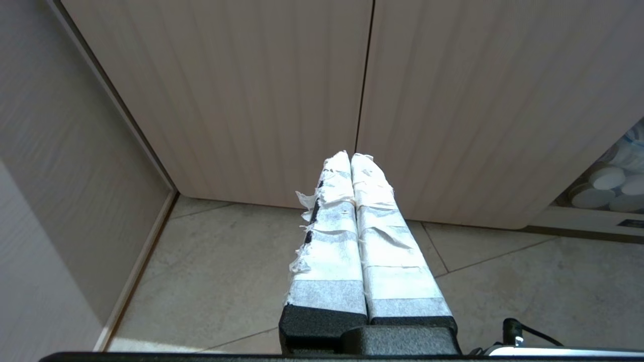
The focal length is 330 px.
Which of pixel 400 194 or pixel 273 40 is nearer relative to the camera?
pixel 273 40

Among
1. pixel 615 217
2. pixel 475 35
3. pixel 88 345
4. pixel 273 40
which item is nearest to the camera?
pixel 475 35

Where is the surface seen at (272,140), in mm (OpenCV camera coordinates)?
(-93, -87, 621)

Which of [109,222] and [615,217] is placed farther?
[615,217]

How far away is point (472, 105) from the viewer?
1.650 ft

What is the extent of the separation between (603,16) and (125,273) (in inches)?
36.02

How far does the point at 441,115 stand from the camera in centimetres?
52.7

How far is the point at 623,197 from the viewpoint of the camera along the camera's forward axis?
73.6 cm

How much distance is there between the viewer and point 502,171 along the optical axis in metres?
0.623

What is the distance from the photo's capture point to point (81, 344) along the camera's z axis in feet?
2.047

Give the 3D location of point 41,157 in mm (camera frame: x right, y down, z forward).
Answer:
(-422, -44, 492)

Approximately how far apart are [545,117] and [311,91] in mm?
365

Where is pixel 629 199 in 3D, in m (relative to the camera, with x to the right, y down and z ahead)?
(0.691, 0.029, 0.735)

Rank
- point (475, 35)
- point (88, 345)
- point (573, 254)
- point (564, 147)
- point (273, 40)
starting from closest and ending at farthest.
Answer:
point (475, 35), point (273, 40), point (564, 147), point (88, 345), point (573, 254)

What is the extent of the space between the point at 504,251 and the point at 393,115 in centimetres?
51.4

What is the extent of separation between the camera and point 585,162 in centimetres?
57.7

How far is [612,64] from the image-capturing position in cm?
42.4

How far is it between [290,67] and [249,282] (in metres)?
0.500

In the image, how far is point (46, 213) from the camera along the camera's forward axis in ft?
1.688

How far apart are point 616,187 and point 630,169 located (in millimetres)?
67

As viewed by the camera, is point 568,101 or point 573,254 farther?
point 573,254

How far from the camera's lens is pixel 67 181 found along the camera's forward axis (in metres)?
0.544

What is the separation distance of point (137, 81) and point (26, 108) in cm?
14.9
